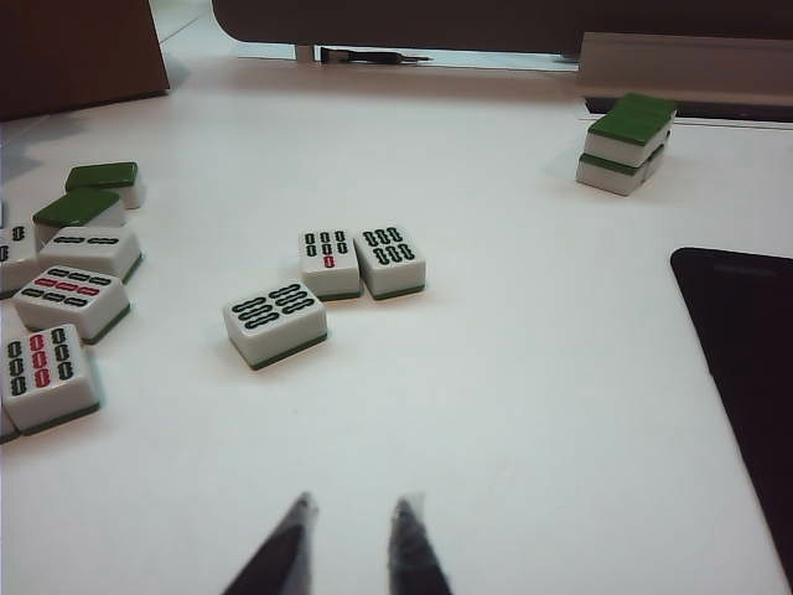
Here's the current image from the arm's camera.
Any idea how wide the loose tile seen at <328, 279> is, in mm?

That'd be about 31 millimetres.

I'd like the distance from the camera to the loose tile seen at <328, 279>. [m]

I'd say 0.320 metres.

